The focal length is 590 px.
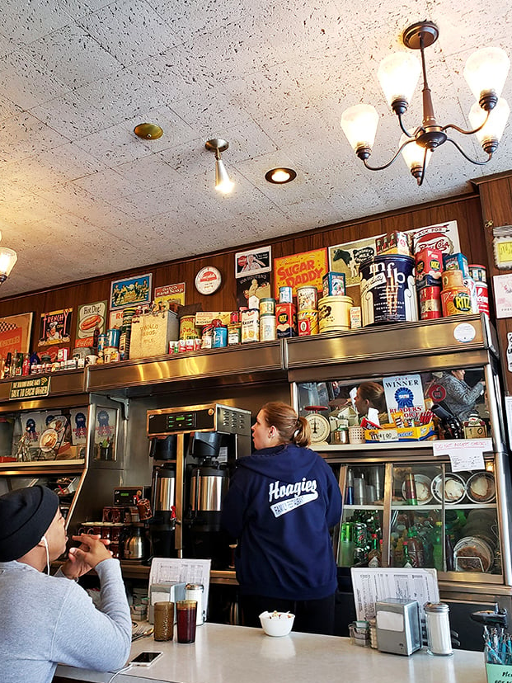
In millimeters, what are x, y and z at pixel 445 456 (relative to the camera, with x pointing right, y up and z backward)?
(1038, -629, -3222)

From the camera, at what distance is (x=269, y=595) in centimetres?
255

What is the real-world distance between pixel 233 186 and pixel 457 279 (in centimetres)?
147

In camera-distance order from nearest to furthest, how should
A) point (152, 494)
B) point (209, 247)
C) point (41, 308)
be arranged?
point (152, 494) < point (209, 247) < point (41, 308)

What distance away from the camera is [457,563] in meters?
3.08

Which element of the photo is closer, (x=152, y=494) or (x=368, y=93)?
(x=368, y=93)

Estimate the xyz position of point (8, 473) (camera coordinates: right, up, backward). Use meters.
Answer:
(-2.02, -1.07, -4.82)

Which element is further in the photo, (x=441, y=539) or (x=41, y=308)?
(x=41, y=308)

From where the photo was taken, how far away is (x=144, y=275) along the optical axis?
5.07 metres

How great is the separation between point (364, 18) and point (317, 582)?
2385 mm

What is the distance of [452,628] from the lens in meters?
2.92

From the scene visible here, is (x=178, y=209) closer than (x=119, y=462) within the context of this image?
Yes

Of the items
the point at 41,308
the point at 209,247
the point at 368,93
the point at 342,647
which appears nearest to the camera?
the point at 342,647

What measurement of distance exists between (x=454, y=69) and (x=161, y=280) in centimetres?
297

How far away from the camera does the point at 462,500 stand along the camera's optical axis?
3.20 meters

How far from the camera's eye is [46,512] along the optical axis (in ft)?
5.97

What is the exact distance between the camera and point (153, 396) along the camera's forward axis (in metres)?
4.77

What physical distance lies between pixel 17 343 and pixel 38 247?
139 cm

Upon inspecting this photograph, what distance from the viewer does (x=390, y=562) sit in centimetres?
322

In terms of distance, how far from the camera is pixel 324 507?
2.78 m

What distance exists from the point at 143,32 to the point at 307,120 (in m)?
0.97

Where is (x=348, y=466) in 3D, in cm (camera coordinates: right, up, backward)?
(56, -75, -354)

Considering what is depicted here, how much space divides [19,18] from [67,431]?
331 cm
